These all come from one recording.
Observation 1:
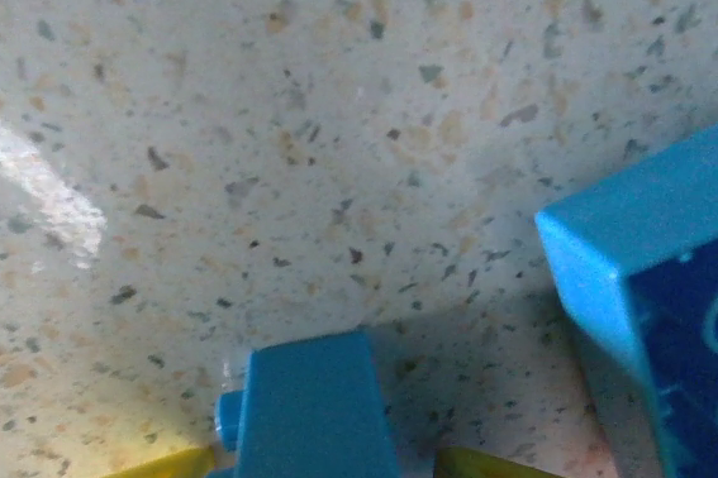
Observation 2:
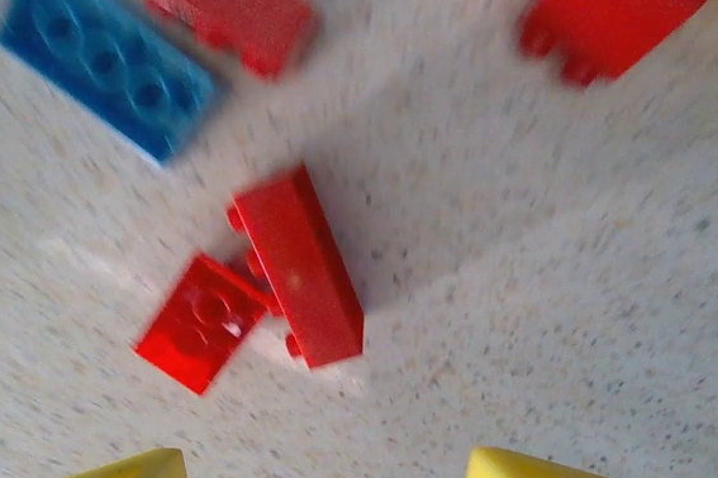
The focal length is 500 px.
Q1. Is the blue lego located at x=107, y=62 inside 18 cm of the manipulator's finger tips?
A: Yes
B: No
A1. A: Yes

